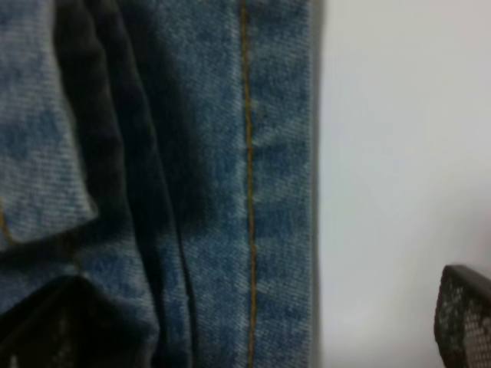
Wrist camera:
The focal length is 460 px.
(1) What vertical offset, in the gripper frame, lies between the gathered denim near (x=156, y=119) and the gripper's approach axis (centimeters)?
Solution: up by 4.7cm
(2) Does the end effector need a leftward or rightward shift to align with the gathered denim near (x=156, y=119)?
Solution: left
(3) How deep is the gathered denim near (x=156, y=119) relative to the fingertips, in the gripper's pointing direction (centimeters)?
Solution: approximately 0.7cm
